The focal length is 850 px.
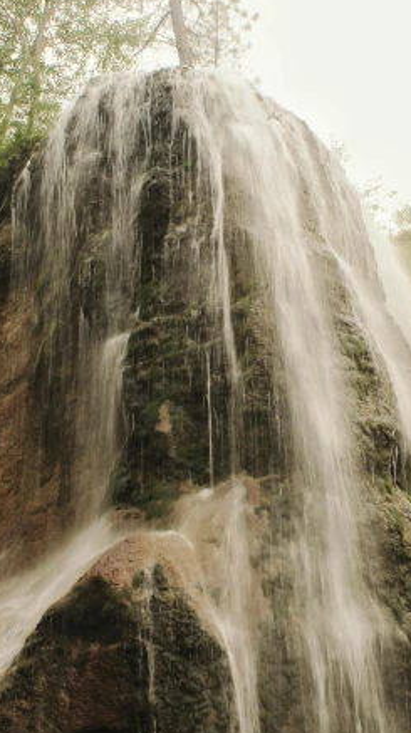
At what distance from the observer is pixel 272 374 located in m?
7.07

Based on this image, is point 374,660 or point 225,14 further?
point 225,14

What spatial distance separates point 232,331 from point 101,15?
1272 centimetres

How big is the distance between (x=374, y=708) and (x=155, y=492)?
2.36 m

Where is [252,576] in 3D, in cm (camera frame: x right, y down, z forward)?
(33, 149, 600)

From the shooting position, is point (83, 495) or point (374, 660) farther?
point (83, 495)

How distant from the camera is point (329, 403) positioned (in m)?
7.02

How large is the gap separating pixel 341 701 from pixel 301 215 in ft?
16.7

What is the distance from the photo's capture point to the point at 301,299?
7.77 meters

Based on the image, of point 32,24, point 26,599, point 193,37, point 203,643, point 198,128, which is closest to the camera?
point 203,643

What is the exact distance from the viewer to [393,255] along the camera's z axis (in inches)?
466

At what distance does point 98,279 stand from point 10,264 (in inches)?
88.9

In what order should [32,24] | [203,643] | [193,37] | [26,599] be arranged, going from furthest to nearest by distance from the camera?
[193,37], [32,24], [26,599], [203,643]

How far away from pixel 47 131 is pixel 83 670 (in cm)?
749

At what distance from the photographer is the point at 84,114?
10016 millimetres

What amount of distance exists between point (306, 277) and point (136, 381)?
192 centimetres

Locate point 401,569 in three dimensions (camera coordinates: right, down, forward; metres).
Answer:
(1.41, 1.46, 6.07)

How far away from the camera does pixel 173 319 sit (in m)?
7.63

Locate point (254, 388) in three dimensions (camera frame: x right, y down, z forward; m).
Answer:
(0.40, 0.18, 7.02)

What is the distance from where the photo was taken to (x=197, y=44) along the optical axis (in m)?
20.9

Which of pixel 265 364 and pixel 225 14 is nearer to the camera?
pixel 265 364

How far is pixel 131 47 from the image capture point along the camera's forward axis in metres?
17.7

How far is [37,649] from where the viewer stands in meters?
5.61
